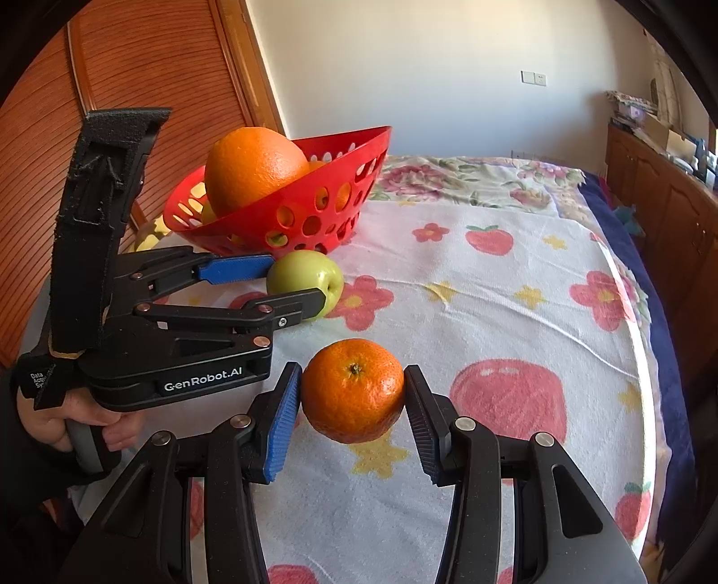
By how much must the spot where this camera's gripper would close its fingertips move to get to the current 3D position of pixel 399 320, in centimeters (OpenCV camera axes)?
(3.2, -2.1, 6.2)

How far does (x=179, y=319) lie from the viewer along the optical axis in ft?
0.354

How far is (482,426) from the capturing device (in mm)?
72

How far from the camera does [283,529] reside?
0.103 metres

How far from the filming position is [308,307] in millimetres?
165

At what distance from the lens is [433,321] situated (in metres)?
0.185

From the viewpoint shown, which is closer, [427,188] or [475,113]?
[427,188]

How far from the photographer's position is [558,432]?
0.107 m

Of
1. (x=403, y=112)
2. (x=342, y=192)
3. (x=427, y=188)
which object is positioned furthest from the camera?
(x=403, y=112)

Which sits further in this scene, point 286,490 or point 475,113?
point 475,113

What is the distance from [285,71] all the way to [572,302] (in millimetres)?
2361

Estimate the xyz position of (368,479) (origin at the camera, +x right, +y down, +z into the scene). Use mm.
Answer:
(9, 92, 119)

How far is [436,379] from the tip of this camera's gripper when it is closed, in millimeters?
56

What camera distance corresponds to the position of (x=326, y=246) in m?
0.241

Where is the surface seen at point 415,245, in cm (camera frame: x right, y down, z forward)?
(5.9, -4.8, 24.9)

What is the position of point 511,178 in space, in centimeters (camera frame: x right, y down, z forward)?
(63.5, -47.5, 89.0)

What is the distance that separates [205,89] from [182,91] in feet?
0.397

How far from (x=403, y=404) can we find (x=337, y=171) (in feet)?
0.462

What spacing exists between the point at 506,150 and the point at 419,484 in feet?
6.891

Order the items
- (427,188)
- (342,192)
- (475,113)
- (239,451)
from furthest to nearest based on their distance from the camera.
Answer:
(475,113)
(427,188)
(342,192)
(239,451)

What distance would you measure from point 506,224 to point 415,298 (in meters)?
0.142

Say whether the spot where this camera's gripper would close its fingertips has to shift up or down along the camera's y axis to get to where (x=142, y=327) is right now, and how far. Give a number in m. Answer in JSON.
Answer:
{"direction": "up", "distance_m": 0.024}

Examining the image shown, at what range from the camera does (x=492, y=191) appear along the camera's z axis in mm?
849

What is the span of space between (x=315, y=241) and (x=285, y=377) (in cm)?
14.0

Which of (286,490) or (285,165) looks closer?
(286,490)

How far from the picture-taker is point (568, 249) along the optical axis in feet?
0.663

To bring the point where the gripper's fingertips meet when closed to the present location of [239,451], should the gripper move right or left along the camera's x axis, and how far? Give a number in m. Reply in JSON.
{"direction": "left", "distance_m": 0.033}
